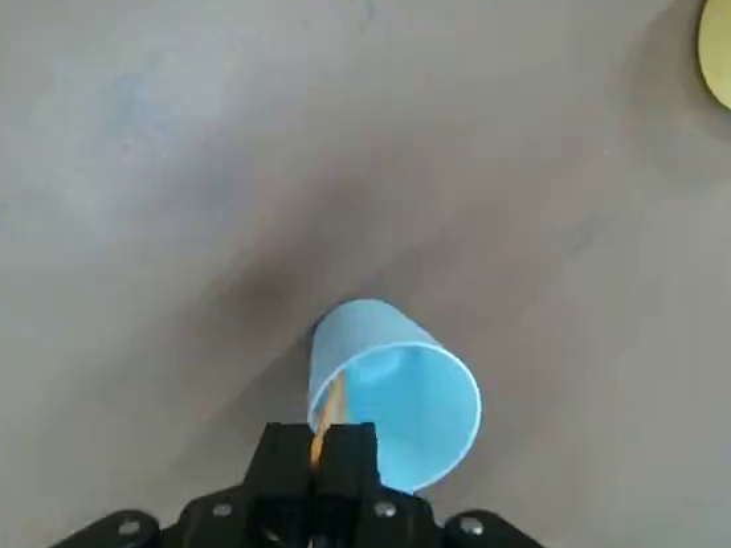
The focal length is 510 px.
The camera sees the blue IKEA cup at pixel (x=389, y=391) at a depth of 287 mm.
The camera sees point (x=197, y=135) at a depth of 248 mm.
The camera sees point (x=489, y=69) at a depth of 278 mm.
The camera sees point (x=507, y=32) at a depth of 276 mm.
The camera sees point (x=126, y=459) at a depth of 275 mm.
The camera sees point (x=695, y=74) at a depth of 311 mm.
